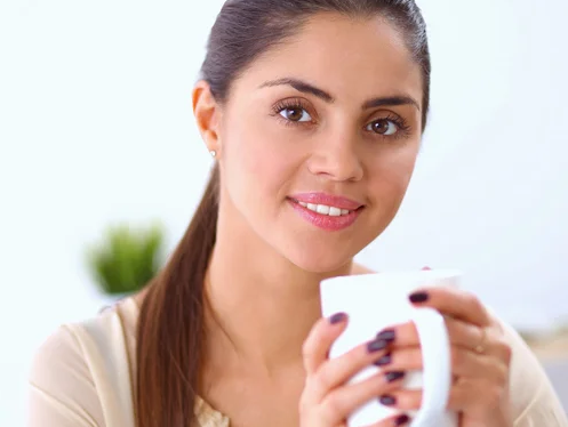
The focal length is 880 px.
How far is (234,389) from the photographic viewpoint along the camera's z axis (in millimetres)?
1330

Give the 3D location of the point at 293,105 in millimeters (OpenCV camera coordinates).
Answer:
(12, -138, 1125)

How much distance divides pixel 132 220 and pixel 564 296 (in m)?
1.59

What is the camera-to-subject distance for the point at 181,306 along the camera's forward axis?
1.35 meters

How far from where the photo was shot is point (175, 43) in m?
3.00

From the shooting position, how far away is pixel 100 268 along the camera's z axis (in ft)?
8.96

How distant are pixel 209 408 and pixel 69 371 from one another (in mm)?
208

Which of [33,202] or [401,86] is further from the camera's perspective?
[33,202]

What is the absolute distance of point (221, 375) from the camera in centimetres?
135

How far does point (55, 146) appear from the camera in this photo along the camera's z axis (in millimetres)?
2990

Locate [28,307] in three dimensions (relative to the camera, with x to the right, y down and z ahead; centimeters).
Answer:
(-86, 32, 298)

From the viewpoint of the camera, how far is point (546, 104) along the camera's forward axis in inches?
127

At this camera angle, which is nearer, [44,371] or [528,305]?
[44,371]

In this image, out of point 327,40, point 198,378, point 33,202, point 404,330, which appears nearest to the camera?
point 404,330

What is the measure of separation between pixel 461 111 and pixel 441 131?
0.34 ft

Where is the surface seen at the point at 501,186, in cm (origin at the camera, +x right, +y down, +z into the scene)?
(79, -10, 322)

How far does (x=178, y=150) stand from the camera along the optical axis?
3.03 meters

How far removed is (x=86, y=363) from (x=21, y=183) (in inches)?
71.5

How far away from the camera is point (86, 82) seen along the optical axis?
9.88ft

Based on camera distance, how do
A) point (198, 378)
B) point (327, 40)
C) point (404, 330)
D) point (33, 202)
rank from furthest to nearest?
point (33, 202)
point (198, 378)
point (327, 40)
point (404, 330)

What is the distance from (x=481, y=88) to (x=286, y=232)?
223cm

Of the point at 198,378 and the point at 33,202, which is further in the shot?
the point at 33,202

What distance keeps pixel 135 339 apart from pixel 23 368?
1863 millimetres
